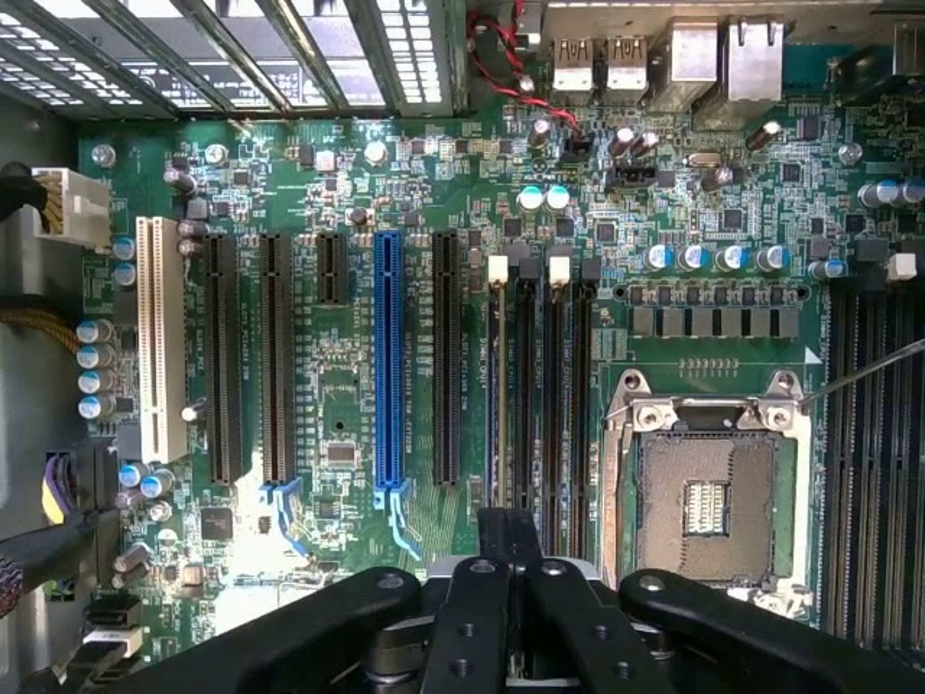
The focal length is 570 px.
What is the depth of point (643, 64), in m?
0.19
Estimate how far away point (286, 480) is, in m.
0.20
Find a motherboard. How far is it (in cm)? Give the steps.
Position in the image: (390, 328)
Endpoints: (105, 373), (828, 334)
Span in pixels = √((828 − 105)² + (373 − 334)²) = 724 px
Physical span ≈ 26.6 cm
Distance from the camera = focal length × physical span / span in pixels = 570 × 26.6 / 724 = 20.9 cm
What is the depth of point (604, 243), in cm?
20.5
